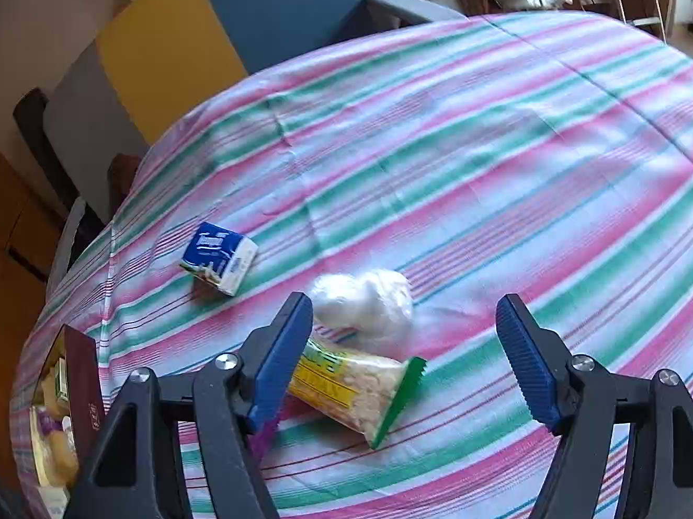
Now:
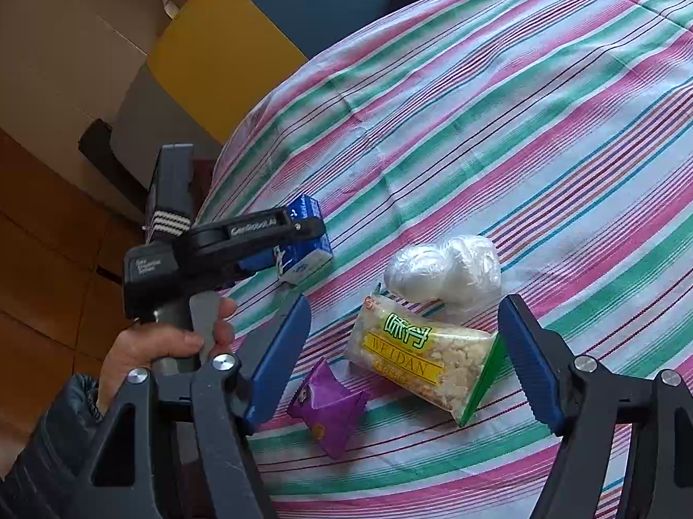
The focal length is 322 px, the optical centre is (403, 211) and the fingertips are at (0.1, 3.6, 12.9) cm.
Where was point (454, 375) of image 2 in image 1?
[366, 399]
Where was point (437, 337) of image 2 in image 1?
[350, 362]
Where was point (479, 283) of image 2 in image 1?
[392, 315]
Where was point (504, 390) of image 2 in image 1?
[413, 416]
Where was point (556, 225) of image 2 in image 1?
[468, 268]
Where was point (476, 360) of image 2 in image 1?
[388, 386]
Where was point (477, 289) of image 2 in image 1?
[389, 320]
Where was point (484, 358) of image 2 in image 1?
[395, 385]
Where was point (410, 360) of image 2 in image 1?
[324, 383]
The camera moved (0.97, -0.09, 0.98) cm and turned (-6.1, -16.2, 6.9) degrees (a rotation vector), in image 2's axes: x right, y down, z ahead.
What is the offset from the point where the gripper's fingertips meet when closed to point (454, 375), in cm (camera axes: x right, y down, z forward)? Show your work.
In image 1: (366, 399)
Lens distortion: too large to triangulate
Depth: about 15.4 cm
Right of the camera: about 2.7 cm
Down from the camera: about 8.7 cm
From the fingertips = (right, down, depth) - fingertips = (2.7, 8.7, 15.4) - (0.1, 3.6, 12.9) = (2.6, 5.1, 2.5) cm
Between the fingers? no
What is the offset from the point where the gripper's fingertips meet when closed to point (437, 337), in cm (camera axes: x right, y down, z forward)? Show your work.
In image 1: (350, 362)
Lens distortion: too large to triangulate
Depth: about 16.7 cm
Right of the camera: about 1.9 cm
Down from the camera: about 6.9 cm
From the fingertips = (right, down, depth) - fingertips = (1.9, 6.9, 16.7) - (0.1, 3.6, 12.9) = (1.8, 3.3, 3.8) cm
Between the fingers? no
